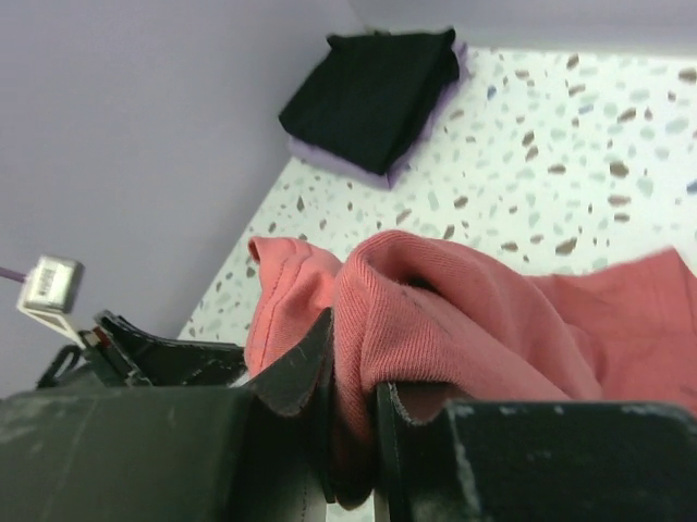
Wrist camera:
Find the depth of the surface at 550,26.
approximately 56.7 centimetres
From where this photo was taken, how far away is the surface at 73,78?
approximately 51.9 centimetres
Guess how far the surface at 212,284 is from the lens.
approximately 72.7 centimetres
